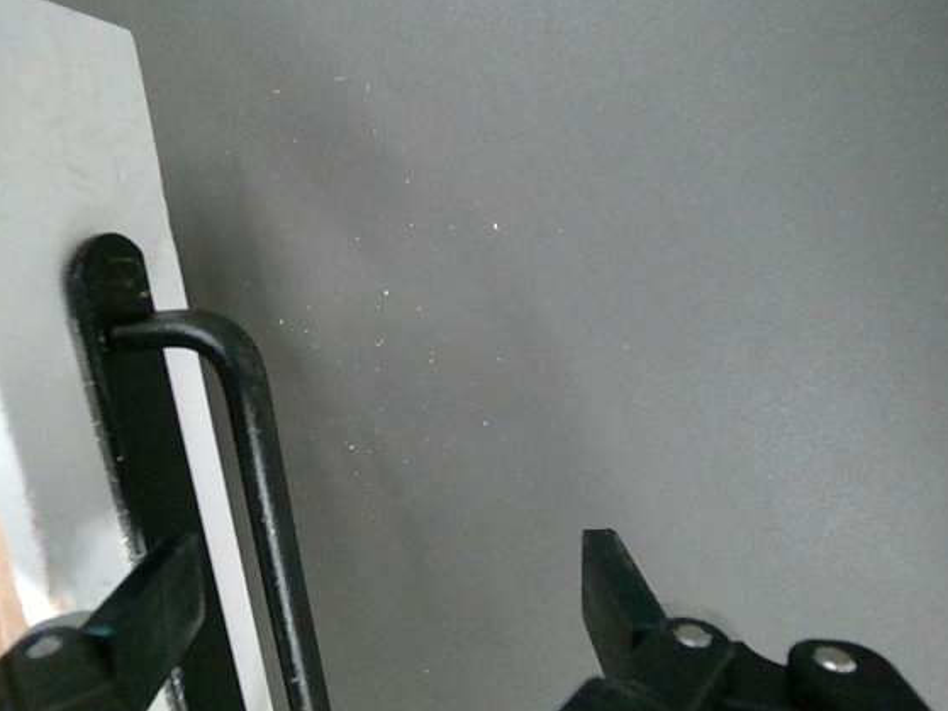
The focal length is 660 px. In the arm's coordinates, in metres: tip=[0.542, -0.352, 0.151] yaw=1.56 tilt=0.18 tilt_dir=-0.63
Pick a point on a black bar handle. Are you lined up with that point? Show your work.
Black bar handle: pixel (267, 506)
Spot straight below the gripper: (447, 375)
Offset right in the picture ≈ -0.029 m
Offset up in the picture ≈ 0.020 m (as if seen from straight overhead; perspective puts the point's pixel below the landing spot)
Picture right, in the arm's axes = (cos(yaw), sin(yaw)) = (cos(1.56), sin(1.56)) = (0.011, 1.000)
Picture up, in the arm's axes = (-sin(yaw), cos(yaw)) = (-1.000, 0.011)
Move = offset right · picture right + offset up · picture up = -0.029 · (0.011, 1.000) + 0.020 · (-1.000, 0.011) = (-0.020, -0.029) m
New position = tip + move = (0.542, -0.352) + (-0.020, -0.029) = (0.522, -0.381) m
Length of the move = √((-0.020)² + (-0.029)²) = 0.035 m
Lined up (within 0.02 m)? 0.035 ≥ 0.02, so no
